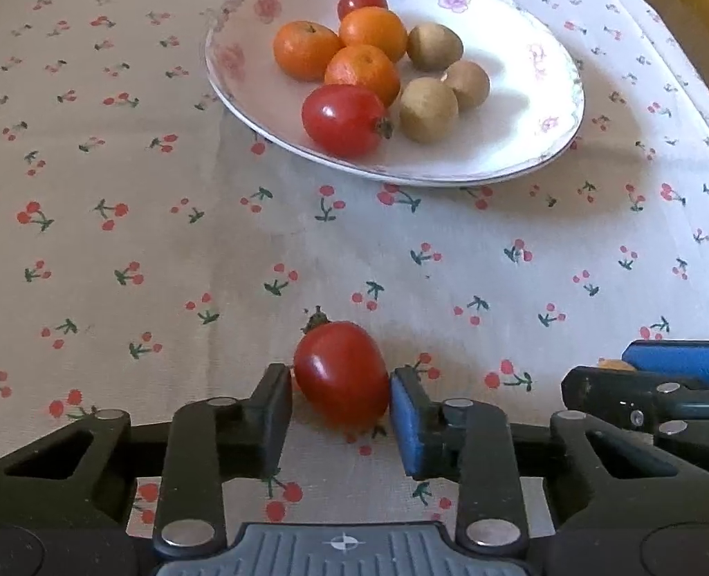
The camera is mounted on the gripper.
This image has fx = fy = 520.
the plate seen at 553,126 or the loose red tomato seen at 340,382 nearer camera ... loose red tomato
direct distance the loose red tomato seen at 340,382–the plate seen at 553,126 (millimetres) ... 156
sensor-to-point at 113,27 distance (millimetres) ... 259
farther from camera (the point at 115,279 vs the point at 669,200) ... point at 669,200
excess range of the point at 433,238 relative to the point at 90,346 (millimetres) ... 41
